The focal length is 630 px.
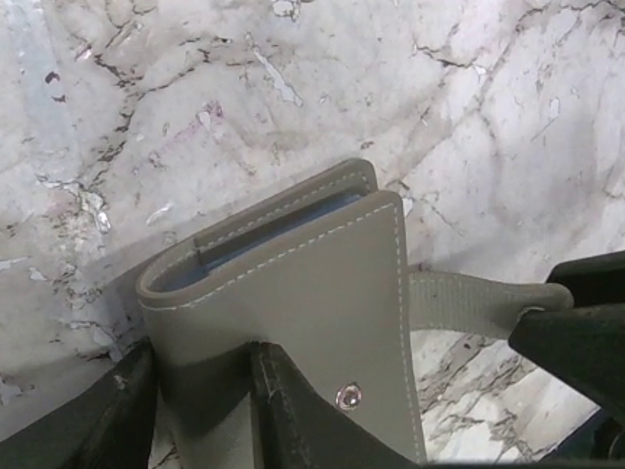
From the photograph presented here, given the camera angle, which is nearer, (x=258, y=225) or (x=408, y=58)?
(x=258, y=225)

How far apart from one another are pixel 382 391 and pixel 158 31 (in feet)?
0.376

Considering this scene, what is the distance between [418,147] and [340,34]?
46 millimetres

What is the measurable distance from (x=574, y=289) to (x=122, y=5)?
0.146 metres

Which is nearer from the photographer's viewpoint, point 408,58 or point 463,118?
point 408,58

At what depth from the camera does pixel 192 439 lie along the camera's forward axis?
0.146 metres

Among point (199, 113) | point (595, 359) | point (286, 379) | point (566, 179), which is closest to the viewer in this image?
point (286, 379)

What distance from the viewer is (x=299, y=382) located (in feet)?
0.372

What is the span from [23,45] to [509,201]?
0.176 meters

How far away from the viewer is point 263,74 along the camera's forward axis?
0.154m

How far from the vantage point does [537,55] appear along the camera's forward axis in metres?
0.230

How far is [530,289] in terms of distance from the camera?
19.5 centimetres

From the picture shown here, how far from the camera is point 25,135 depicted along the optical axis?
11.8 cm

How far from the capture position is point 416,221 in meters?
0.205

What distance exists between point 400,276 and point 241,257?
50mm

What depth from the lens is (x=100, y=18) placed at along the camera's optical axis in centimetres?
12.5

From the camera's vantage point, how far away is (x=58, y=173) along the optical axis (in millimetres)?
124

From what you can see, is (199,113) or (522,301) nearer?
(199,113)

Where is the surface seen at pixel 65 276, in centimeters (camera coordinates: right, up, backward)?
(-5.3, -0.9, -12.9)

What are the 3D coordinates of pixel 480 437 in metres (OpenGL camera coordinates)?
(0.068, -0.083, -0.262)

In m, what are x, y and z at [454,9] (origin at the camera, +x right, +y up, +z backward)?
(0.041, 0.066, -0.196)

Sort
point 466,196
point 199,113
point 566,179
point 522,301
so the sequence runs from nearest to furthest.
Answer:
point 199,113 → point 522,301 → point 466,196 → point 566,179

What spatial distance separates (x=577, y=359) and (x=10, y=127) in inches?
5.91
